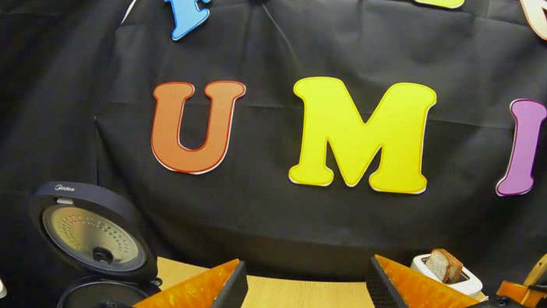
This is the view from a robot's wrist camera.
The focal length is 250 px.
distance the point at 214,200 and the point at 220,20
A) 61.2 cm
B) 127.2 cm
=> A) 61.2 cm
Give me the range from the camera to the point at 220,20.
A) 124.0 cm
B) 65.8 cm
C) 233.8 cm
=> B) 65.8 cm
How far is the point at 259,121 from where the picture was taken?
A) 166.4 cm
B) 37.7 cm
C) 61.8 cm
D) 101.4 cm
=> C) 61.8 cm
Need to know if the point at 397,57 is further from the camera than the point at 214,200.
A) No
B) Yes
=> A) No
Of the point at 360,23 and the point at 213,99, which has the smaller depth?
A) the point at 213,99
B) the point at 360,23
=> B) the point at 360,23
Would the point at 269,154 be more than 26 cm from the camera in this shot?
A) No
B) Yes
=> B) Yes
